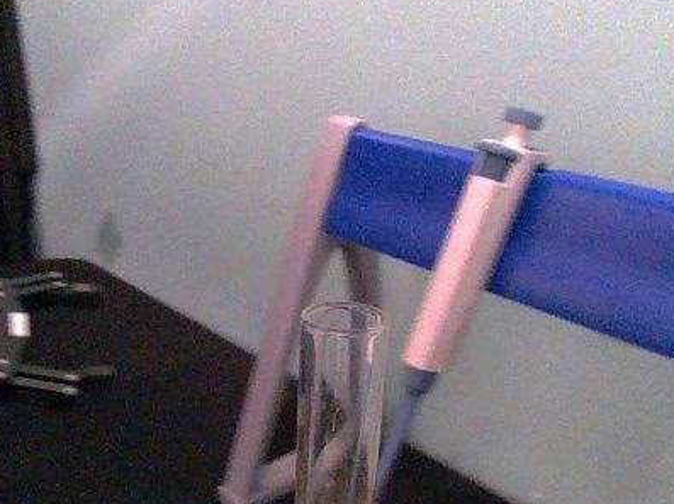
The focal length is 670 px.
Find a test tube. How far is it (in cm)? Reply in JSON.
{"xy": [343, 336], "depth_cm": 11.7}
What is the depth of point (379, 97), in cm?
52.6
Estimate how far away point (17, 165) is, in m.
0.979
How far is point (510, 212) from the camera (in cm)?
32.4
